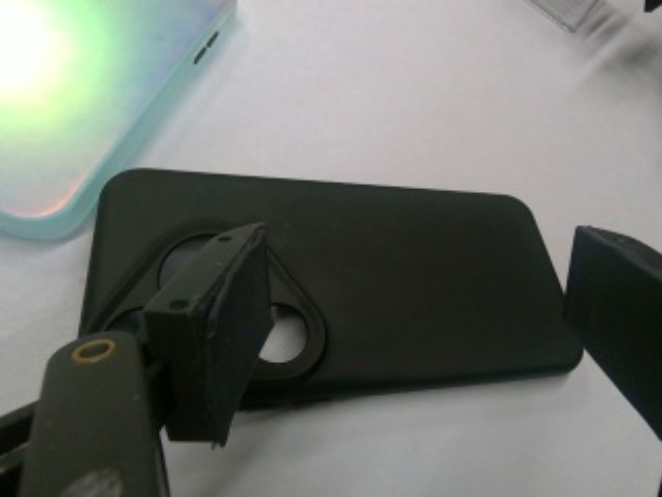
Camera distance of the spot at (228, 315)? Approximately 3.0 inches.
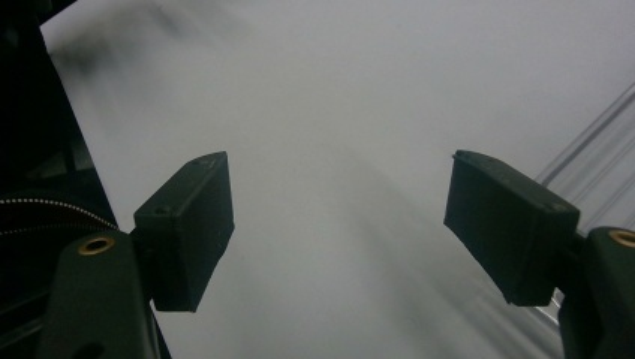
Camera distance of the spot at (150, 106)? Approximately 10.9 inches.
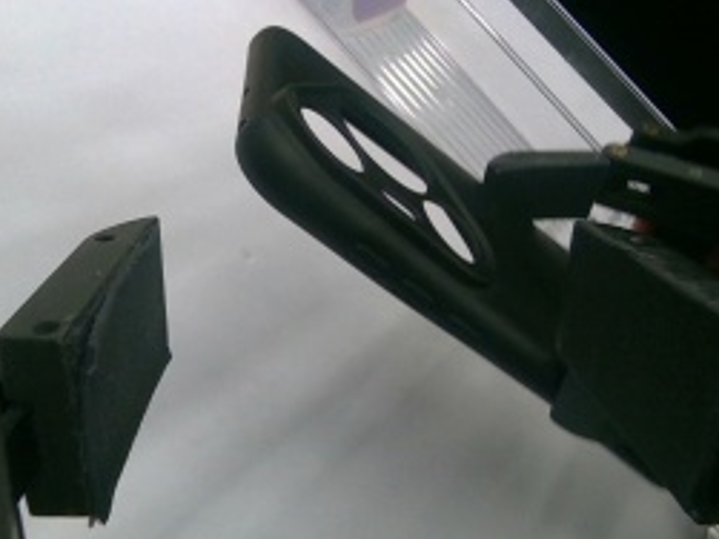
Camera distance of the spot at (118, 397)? Approximately 3.1 inches.
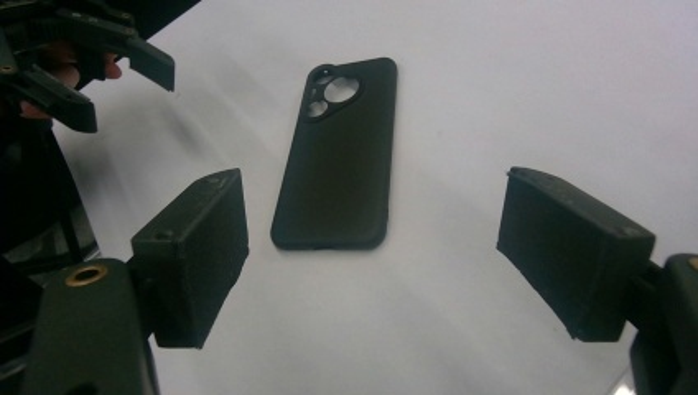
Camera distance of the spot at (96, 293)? Approximately 2.4 inches.
